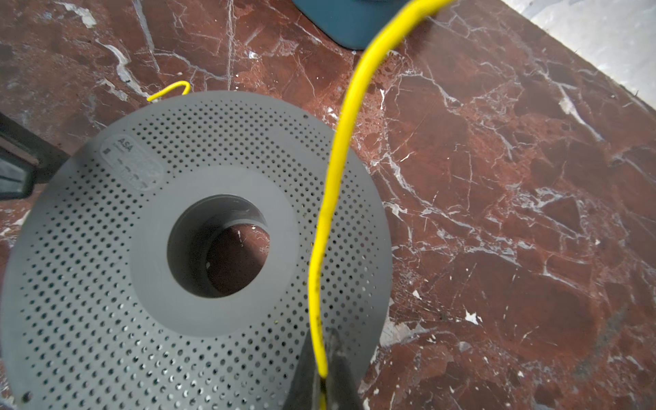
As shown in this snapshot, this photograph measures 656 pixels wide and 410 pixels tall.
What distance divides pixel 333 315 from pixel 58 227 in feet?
0.50

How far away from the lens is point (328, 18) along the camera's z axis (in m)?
0.25

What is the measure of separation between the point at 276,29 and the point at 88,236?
275 millimetres

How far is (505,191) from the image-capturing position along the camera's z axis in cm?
24.2

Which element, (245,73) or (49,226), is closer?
(49,226)

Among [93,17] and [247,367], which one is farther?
[93,17]

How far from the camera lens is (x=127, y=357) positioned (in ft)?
0.35

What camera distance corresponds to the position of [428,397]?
17.5 centimetres

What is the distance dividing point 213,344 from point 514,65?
436 millimetres

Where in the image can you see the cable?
[341,159]

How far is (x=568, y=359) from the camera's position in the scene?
195 millimetres

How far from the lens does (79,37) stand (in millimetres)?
244

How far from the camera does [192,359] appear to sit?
0.362ft

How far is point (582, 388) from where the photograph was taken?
0.621ft

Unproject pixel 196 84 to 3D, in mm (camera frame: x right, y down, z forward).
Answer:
(-128, -119, 241)

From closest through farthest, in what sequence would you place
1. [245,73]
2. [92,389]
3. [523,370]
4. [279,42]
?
[92,389] < [523,370] < [245,73] < [279,42]

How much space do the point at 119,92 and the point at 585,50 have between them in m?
0.62

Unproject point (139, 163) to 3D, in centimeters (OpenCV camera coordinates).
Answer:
(-10.7, -2.4, 13.8)
